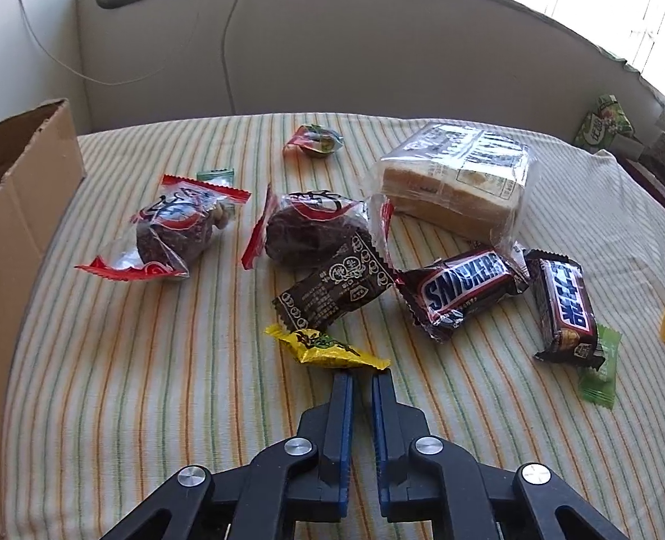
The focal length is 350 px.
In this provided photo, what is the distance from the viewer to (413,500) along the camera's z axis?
0.202 ft

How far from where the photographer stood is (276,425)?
11.4 cm

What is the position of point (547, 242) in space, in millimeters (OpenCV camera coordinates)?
(149, -21, 207)

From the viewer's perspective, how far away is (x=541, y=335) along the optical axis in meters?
0.155

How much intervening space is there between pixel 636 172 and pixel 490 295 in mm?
864

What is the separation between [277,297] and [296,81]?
1.798 feet

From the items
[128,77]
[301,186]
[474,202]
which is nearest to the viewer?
[474,202]

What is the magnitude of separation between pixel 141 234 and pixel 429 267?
0.434 ft

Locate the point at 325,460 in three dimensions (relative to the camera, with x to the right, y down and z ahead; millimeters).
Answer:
(-2, 44, 73)

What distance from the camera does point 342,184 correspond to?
0.726ft

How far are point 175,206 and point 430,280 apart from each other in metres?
0.121

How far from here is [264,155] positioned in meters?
0.236

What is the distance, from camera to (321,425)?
0.087m

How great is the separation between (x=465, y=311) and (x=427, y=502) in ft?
0.325

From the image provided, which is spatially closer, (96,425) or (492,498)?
(492,498)

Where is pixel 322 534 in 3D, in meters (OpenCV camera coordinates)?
(-0.005, 0.085, 0.088)

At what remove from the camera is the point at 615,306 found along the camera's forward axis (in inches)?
6.78

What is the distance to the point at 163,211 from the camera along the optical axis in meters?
0.141

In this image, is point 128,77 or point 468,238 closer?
point 468,238

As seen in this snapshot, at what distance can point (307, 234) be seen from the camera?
0.149 m

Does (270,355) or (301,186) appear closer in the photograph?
(270,355)

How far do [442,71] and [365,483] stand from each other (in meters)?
0.709

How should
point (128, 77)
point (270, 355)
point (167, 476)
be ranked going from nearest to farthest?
point (167, 476), point (270, 355), point (128, 77)
